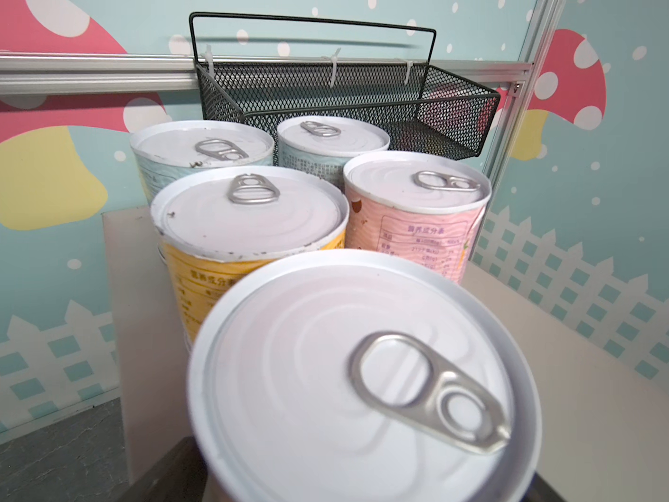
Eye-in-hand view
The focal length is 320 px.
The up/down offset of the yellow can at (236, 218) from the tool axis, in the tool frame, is 5 cm up.
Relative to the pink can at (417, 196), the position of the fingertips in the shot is lower.
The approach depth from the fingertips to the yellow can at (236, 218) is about 6 cm.
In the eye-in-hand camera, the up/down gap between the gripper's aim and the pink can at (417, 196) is 5 cm up.
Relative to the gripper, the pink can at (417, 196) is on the right.
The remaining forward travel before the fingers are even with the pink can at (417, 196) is 9 cm.
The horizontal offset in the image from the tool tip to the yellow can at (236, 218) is 4 cm left.
